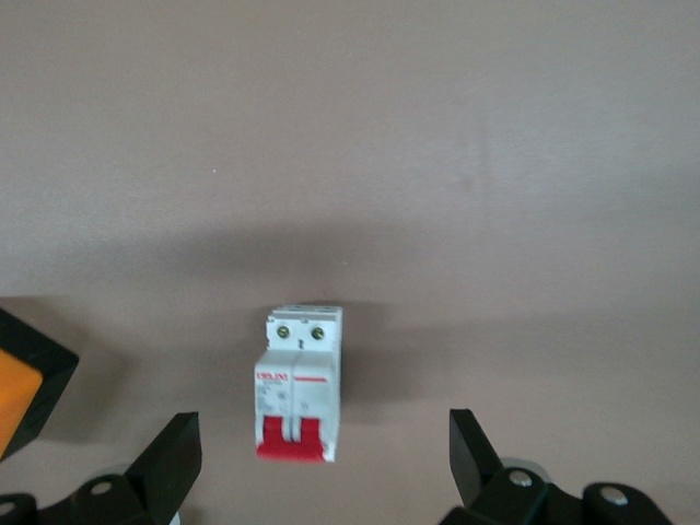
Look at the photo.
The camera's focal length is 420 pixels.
How far in front of the end effector tip, along its axis, is the circuit breaker located at (298, 372) (inches)? 1.5 in
how much sideways and how much vertical for the gripper to target the circuit breaker located at (298, 372)
Use inches. 0.6 in to the left, then 0.2 in up
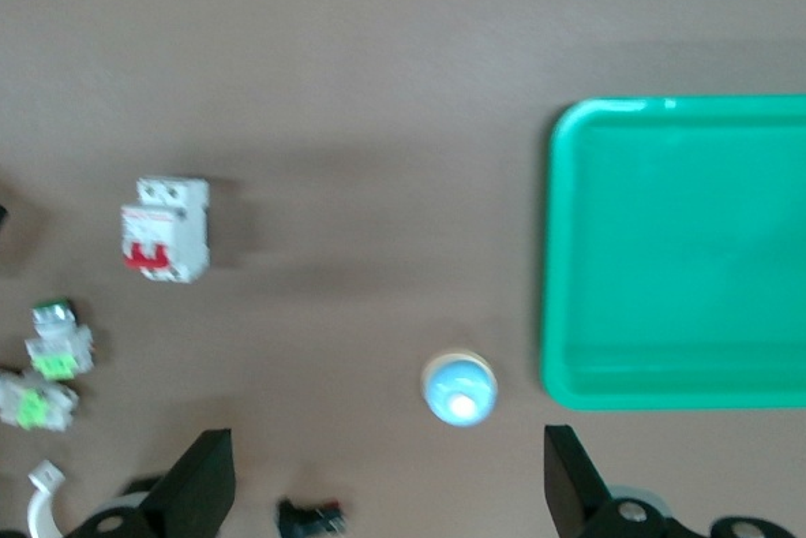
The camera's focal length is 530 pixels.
How far in front of the end effector tip, along its axis, is the green tray located at (700, 272) (inches)? 11.6 in
how much sideways and how much vertical for the gripper to target the circuit breaker located at (167, 224)
Use inches. 6.9 in to the left, then 1.9 in up
